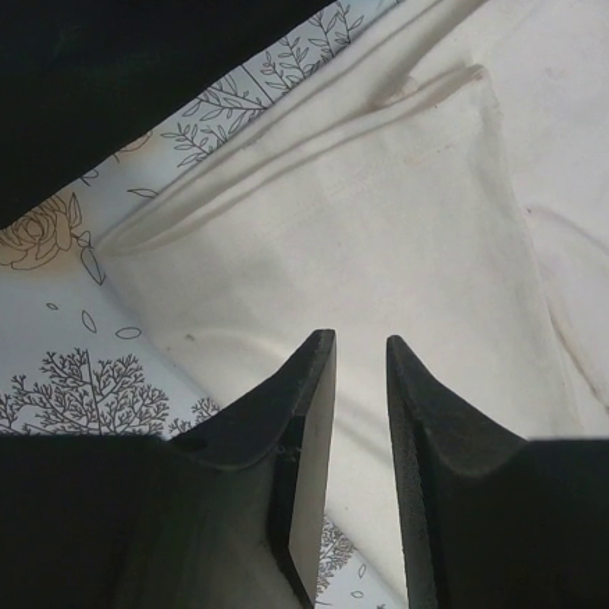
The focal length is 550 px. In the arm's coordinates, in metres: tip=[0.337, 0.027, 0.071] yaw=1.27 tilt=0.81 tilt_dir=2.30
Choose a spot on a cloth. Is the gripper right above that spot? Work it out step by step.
Cloth: at (481, 191)
Where the gripper would land: (289, 304)
Offset right in the image: about 0.081 m
Offset up in the image: about 0.039 m
Image right, in the arm's axes = (cos(yaw), sin(yaw)) = (cos(1.27), sin(1.27)) = (0.296, 0.955)
Image up, in the arm's axes = (-sin(yaw), cos(yaw)) = (-0.955, 0.296)
Move = offset right * image right + offset up * image up = 0.081 * (0.296, 0.955) + 0.039 * (-0.955, 0.296) = (-0.013, 0.089) m
Goal = tip + move = (0.337, 0.027) + (-0.013, 0.089) = (0.324, 0.116) m
Distance to move = sqrt((-0.013)^2 + 0.089^2) = 0.090 m
Lined up (within 0.02 m)? 0.090 >= 0.02, so no
